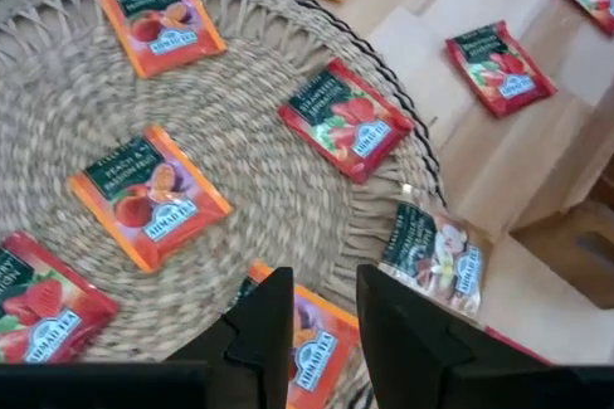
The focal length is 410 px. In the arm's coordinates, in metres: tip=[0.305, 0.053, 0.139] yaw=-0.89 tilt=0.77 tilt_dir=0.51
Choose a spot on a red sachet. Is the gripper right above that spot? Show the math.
Red sachet: pixel (505, 77)
Going straight down, the gripper lands at: (272, 341)
Offset right in the image ≈ 0.178 m
Offset up in the image ≈ 0.197 m
Image right, in the arm's axes = (cos(yaw), sin(yaw)) = (cos(-0.89), sin(-0.89)) = (0.629, -0.777)
Image up, in the arm's axes = (-sin(yaw), cos(yaw)) = (0.777, 0.629)
Move = offset right * image right + offset up * image up = 0.178 * (0.629, -0.777) + 0.197 * (0.777, 0.629) = (0.265, -0.014) m
New position = tip + move = (0.305, 0.053) + (0.265, -0.014) = (0.570, 0.039) m
Length of the move = sqrt(0.265^2 + (-0.014)^2) = 0.265 m
Lined up (within 0.02 m)? 0.265 >= 0.02, so no
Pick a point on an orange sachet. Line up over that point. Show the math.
Orange sachet: pixel (144, 190)
Going straight down, the gripper lands at: (272, 341)
Offset right in the image ≈ -0.079 m
Offset up in the image ≈ 0.085 m
Image right, in the arm's axes = (cos(yaw), sin(yaw)) = (cos(-0.89), sin(-0.89)) = (0.629, -0.777)
Image up, in the arm's axes = (-sin(yaw), cos(yaw)) = (0.777, 0.629)
Move = offset right * image right + offset up * image up = -0.079 * (0.629, -0.777) + 0.085 * (0.777, 0.629) = (0.016, 0.115) m
New position = tip + move = (0.305, 0.053) + (0.016, 0.115) = (0.321, 0.168) m
Length of the move = sqrt(0.016^2 + 0.115^2) = 0.116 m
Lined up before moving (within 0.02 m)? 0.116 >= 0.02, so no
